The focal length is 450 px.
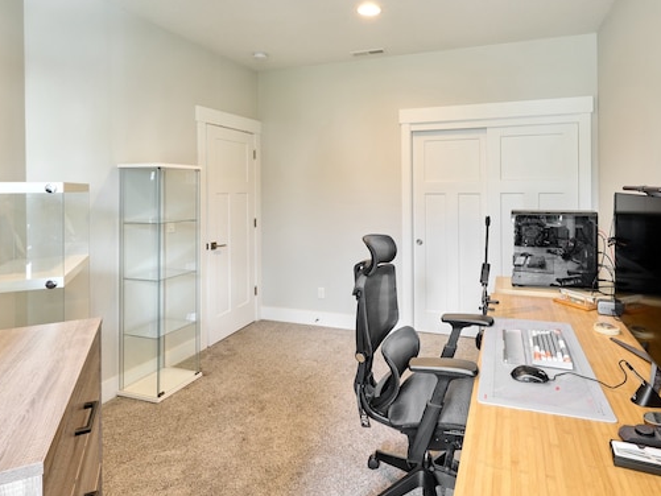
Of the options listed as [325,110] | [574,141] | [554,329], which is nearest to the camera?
[554,329]

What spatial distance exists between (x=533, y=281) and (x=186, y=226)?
252 cm

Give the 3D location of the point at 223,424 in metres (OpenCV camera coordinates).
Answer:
(-0.64, 1.05, 2.69)

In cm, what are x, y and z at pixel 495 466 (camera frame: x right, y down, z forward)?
(36, 47, 95)

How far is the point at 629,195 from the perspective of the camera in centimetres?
170

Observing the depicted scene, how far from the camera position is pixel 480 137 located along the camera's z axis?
399 centimetres

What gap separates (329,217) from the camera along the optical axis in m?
4.53

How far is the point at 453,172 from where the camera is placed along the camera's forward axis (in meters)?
4.09

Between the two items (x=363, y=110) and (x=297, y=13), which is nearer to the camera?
(x=297, y=13)

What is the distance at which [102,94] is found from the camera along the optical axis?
2.99 m

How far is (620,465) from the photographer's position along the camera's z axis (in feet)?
3.07

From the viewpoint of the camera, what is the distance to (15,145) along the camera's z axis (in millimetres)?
2512

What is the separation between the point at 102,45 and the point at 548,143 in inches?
137

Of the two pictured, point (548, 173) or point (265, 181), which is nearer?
point (548, 173)

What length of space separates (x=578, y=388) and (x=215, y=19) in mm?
3287

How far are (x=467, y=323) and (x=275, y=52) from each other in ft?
10.4

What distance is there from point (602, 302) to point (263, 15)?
2.87m

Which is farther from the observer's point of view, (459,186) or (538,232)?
(459,186)

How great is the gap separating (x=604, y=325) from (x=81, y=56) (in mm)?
3321

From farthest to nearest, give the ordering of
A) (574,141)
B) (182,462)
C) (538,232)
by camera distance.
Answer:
(574,141)
(538,232)
(182,462)

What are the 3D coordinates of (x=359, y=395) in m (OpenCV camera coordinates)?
(0.12, 0.59, 1.79)

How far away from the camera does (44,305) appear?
8.88 feet

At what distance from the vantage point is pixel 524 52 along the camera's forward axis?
12.2 feet
